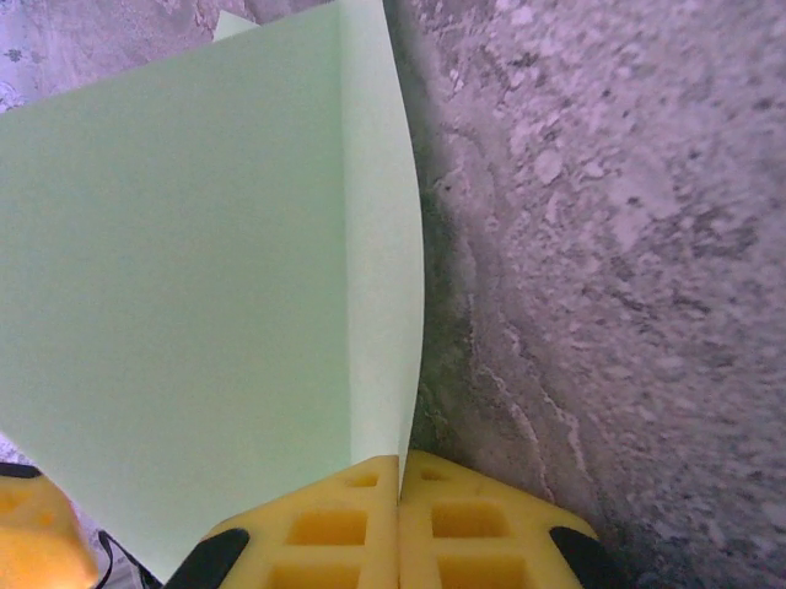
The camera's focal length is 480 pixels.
The lateral move that lines the hand up with the folded paper at pixel (x=184, y=270) is 3.6 centimeters left.
Aligning the fingers with the folded paper at pixel (x=184, y=270), as seen in the wrist camera, takes a vertical move of 4.1 centimeters up.
The gripper's remaining advance to be level with the folded paper at pixel (x=184, y=270) is 0.5 centimeters.
